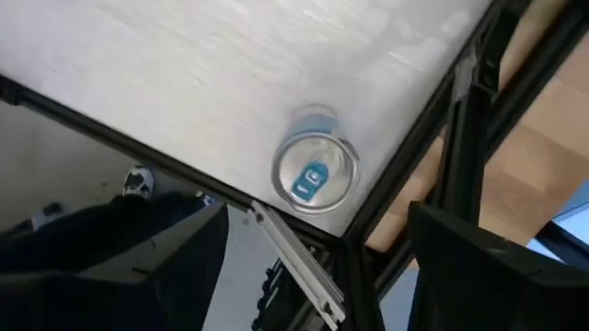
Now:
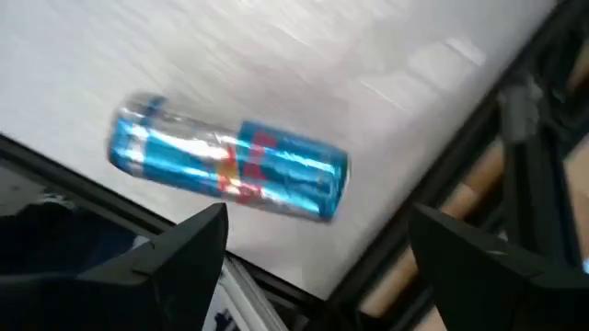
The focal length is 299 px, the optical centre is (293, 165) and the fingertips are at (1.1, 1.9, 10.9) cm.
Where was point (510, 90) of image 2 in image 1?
[462, 62]
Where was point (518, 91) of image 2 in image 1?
[466, 62]
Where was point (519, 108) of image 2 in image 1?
[463, 75]
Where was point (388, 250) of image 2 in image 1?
[383, 194]
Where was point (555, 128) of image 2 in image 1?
[482, 88]
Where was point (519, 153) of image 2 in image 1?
[456, 110]
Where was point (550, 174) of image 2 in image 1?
[472, 129]
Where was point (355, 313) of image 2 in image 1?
[362, 246]
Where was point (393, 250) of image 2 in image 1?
[386, 195]
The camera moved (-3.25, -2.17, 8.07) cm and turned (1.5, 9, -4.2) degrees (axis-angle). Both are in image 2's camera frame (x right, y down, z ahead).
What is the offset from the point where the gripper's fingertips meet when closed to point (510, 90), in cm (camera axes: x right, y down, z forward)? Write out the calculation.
Match in image 1: (462, 62)
Lens distortion: small
Without the rotation = (462, 62) rotated by (-1.5, -9, 4.2) degrees = (410, 88)
Disparity in x = 410 - 510 = -100 px
Pixels from centre = 410 - 293 = 117 px
Depth = (focal length * move right - pixels from centre * move ahead) / disparity = (299 * (-3.25) - 117 * 8.07) / (-100) = (-971.75 - 944.19) / (-100) = -1915.94 / (-100) = 19.2 cm
Right of the camera ≈ 14.2 cm
Down from the camera ≈ -4.9 cm
From the fingertips = (right, down, depth) - fingertips = (14.2, -4.9, 19.2) - (1.1, 1.9, 10.9) = (13.1, -6.8, 8.3) cm
Would the fingertips close on that exact spot? no
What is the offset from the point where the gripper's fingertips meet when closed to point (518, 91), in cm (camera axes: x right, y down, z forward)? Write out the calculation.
Match in image 1: (466, 62)
Lens distortion: small
Without the rotation = (466, 62) rotated by (-1.5, -9, 4.2) degrees = (413, 88)
Disparity in x = 413 - 518 = -105 px
Pixels from centre = 413 - 293 = 120 px
Depth = (focal length * move right - pixels from centre * move ahead) / disparity = (299 * (-3.25) - 120 * 8.07) / (-105) = (-971.75 - 968.4) / (-105) = -1940.15 / (-105) = 18.5 cm
Right of the camera ≈ 14.2 cm
Down from the camera ≈ -4.6 cm
From the fingertips = (right, down, depth) - fingertips = (14.2, -4.6, 18.5) - (1.1, 1.9, 10.9) = (13.1, -6.5, 7.6) cm
Would the fingertips close on that exact spot? no
